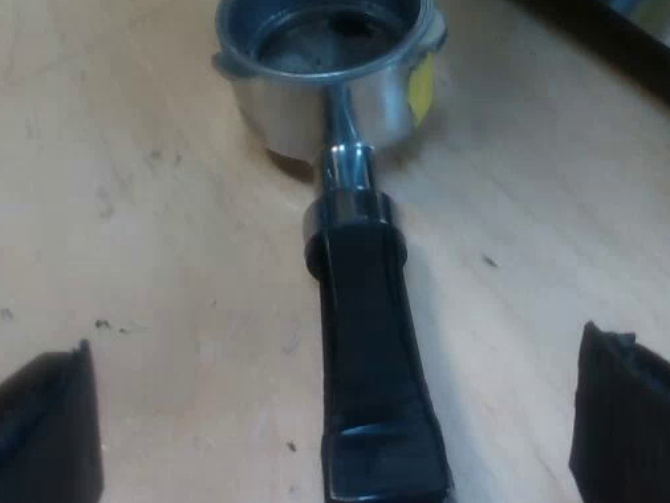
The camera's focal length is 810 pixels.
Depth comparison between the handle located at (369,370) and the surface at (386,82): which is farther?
surface at (386,82)

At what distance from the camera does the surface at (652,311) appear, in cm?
21.0

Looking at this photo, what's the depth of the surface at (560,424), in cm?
19.4

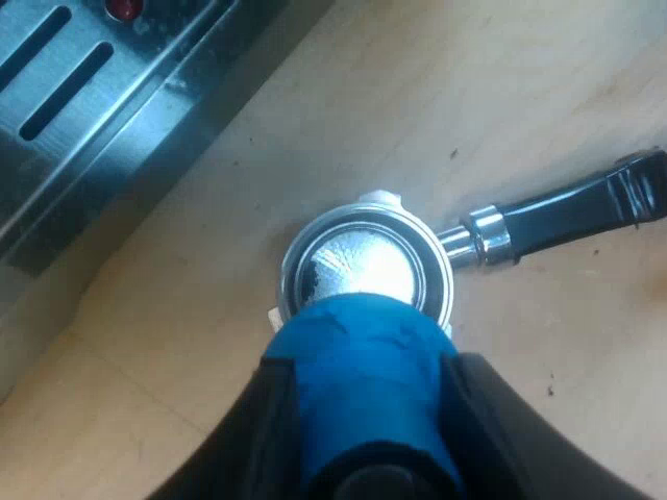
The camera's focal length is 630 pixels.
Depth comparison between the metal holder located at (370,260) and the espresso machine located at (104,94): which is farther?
metal holder

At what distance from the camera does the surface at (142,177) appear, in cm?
19.7

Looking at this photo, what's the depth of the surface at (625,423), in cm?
26.5

